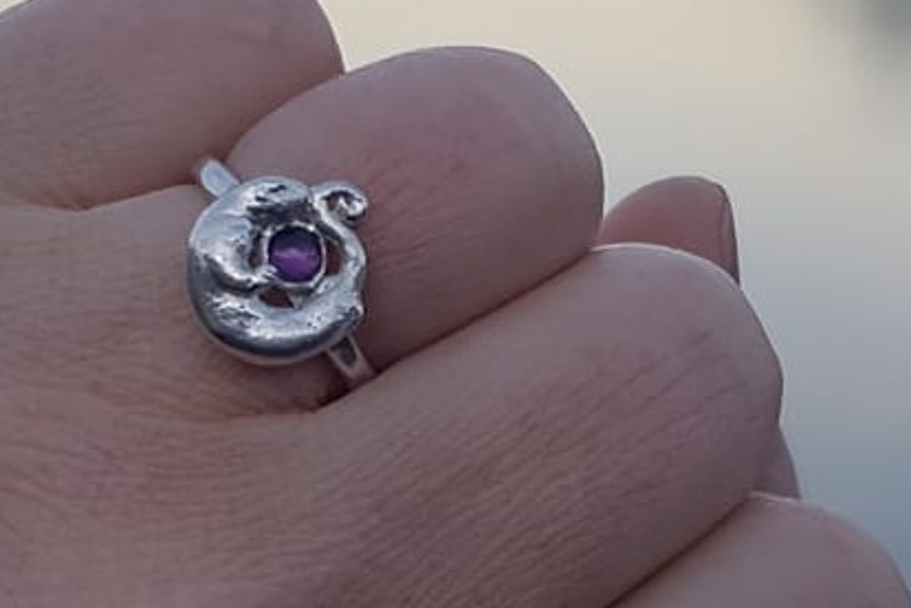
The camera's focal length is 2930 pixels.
In camera coordinates, the silver ring has a depth of 208 mm.
distance from the silver ring near [280, 269] to the surface at [14, 428] is roughly 25 mm
The vector from the surface at [824, 545] to the surface at [509, 126] has a length of 39 mm.
The distance from the camera to the surface at [509, 126] is 220 mm.
The camera is separated from the surface at [14, 428] by 217 mm.
The estimated depth of the surface at [824, 545] from the camera is 215 mm.
The distance between the camera and the surface at [535, 219] comes out to 219 mm.
